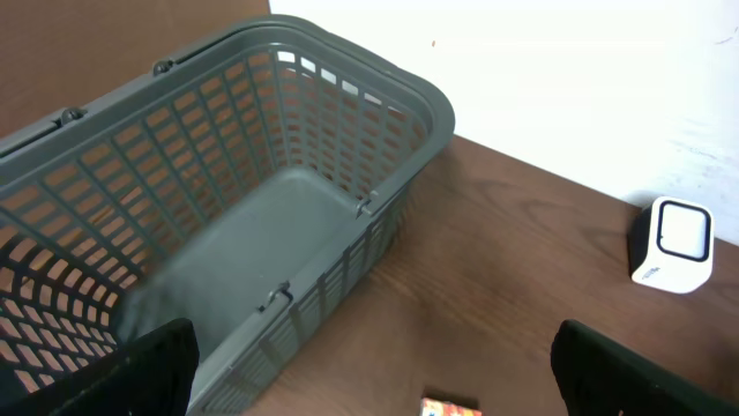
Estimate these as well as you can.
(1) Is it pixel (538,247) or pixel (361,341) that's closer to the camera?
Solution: The closer one is pixel (361,341).
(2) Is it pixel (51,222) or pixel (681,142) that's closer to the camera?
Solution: The closer one is pixel (51,222).
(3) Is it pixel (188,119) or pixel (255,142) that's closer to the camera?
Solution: The closer one is pixel (188,119).
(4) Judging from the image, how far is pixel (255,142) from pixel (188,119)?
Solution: Looks like 0.11 metres.
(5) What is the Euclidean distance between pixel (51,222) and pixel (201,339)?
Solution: Close to 0.22 metres.
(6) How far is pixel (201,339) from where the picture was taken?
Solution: Around 0.49 metres.
